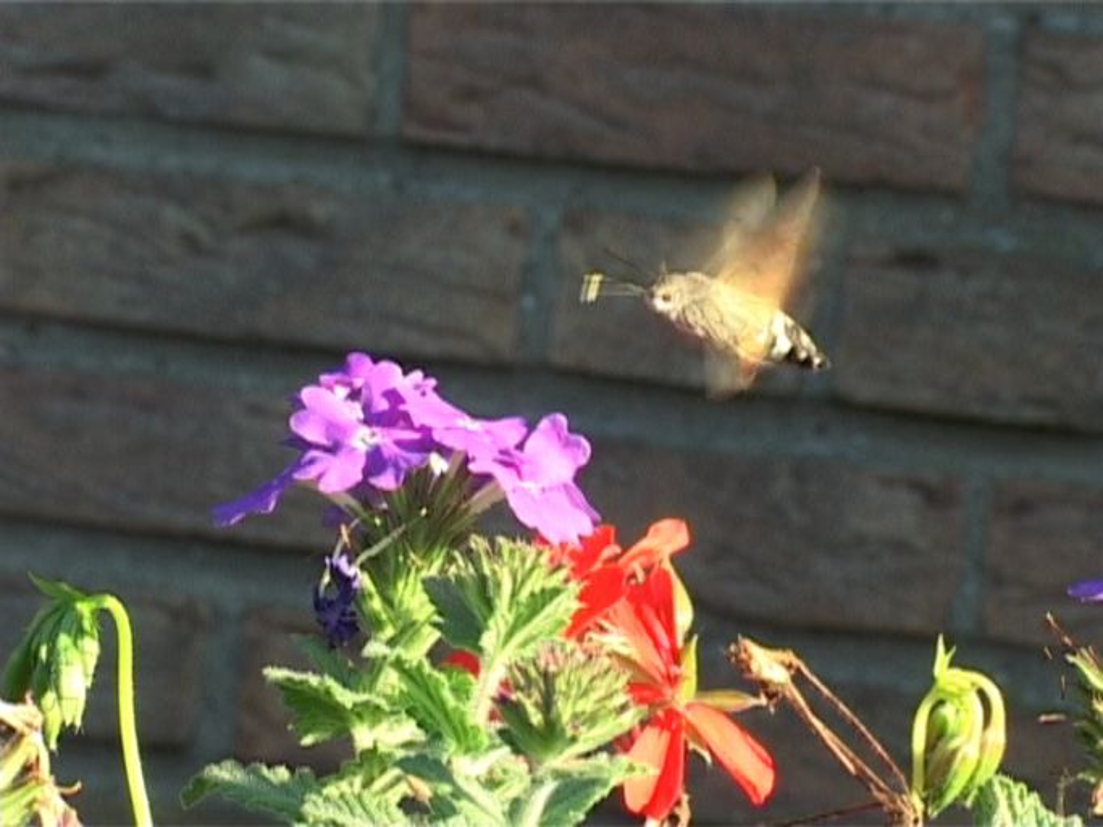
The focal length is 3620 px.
From one end to the other, the red brick at <700, 91> is roughly 18 cm.
Looking through the camera, the orange-red flower at <675, 701> is about 71 cm away.
The depth of the red brick at <700, 91> is 117 cm.
